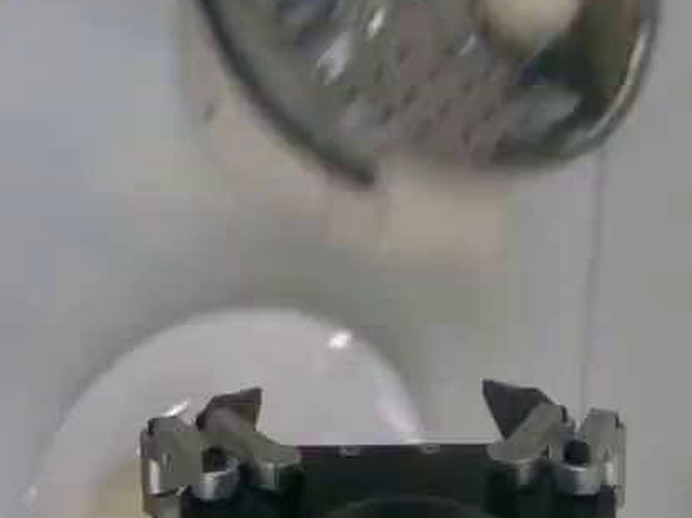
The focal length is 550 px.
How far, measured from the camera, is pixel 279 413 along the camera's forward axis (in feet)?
1.44

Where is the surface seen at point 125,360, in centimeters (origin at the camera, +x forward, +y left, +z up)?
(38.2, 15.5, -7.2)

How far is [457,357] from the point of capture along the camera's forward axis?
51.8 cm

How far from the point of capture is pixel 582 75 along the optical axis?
0.38 metres

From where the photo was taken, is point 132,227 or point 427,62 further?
point 132,227

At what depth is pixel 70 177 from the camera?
0.40 meters

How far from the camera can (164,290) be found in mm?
421

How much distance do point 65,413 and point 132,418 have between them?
46 millimetres

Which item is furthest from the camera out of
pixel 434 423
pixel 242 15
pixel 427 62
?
pixel 434 423

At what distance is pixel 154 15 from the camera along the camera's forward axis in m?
0.44

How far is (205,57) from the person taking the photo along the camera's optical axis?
0.45 meters

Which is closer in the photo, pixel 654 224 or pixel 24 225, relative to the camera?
pixel 24 225

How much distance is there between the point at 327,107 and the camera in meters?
0.33

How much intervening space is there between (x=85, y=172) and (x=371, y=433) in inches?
12.21

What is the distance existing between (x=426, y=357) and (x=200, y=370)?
0.677ft

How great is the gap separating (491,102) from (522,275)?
0.23m

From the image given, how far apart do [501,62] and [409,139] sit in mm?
100

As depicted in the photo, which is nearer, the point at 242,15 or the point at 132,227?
the point at 242,15

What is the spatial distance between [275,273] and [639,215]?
40.6 cm

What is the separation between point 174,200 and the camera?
1.415ft

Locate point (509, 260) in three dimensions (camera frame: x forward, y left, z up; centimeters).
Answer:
(55.4, -16.7, -0.2)

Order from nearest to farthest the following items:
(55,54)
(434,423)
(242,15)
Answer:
(242,15) < (55,54) < (434,423)

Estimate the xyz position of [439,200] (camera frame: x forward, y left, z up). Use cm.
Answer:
(29.1, -5.0, 3.1)
